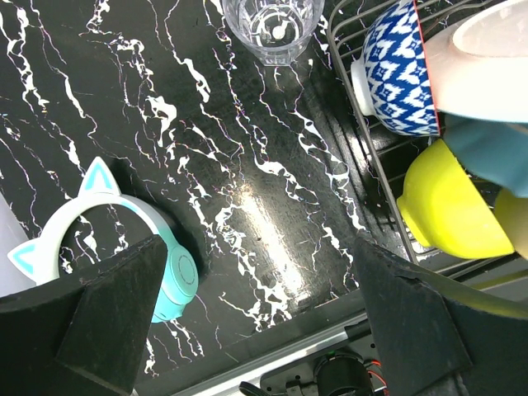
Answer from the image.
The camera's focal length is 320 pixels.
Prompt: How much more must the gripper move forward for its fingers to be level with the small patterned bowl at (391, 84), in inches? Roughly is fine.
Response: 5 in

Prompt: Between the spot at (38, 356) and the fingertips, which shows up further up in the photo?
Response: the fingertips

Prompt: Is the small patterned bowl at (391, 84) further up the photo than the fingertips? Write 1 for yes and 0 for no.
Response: 1

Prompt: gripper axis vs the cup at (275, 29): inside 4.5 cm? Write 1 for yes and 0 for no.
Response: 1

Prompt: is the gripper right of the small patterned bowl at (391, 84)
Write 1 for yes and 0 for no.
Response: 0

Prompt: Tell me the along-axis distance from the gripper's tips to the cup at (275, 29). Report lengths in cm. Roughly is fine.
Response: 28 cm

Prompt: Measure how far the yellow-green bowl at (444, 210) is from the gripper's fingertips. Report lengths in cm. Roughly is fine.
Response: 17 cm

